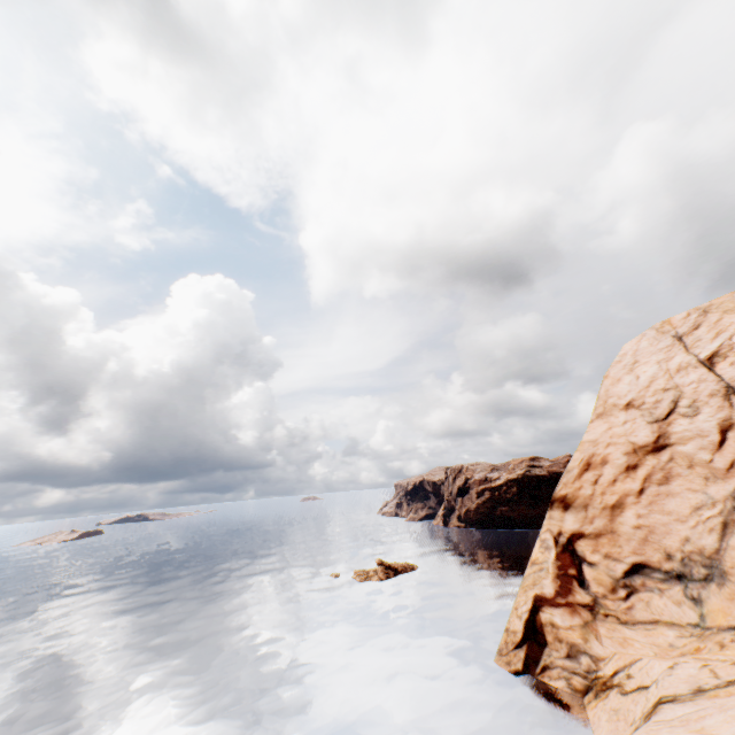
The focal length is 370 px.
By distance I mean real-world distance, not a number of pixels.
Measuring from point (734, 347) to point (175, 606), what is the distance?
68407 millimetres

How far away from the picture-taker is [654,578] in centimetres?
2861

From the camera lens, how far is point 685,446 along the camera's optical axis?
101 ft

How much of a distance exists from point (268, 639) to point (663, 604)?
1353 inches

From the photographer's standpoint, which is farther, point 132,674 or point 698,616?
point 132,674

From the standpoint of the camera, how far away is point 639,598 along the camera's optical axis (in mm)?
28609

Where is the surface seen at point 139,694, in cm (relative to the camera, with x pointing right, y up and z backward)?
(-1759, -2521, -2836)

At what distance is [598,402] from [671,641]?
21733 mm

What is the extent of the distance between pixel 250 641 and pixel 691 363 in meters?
49.0

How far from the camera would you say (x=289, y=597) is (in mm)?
48875

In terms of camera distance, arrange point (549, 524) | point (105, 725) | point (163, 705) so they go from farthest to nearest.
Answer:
1. point (549, 524)
2. point (163, 705)
3. point (105, 725)

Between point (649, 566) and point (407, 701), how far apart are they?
70.0ft

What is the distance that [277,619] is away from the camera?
41.5 meters

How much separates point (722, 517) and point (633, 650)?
11.2 m

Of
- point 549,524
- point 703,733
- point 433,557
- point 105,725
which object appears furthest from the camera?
point 433,557

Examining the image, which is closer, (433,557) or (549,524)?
(549,524)

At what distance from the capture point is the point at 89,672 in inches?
1289

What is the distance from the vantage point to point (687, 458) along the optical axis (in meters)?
30.0

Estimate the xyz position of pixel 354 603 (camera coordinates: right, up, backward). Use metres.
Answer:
(-1.60, -28.52, -44.41)

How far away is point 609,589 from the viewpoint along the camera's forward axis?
30.5m

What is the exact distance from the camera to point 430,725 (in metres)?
22.0

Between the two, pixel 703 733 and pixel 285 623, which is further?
pixel 285 623

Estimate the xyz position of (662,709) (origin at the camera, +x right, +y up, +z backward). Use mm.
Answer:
(13151, -15253, -16406)
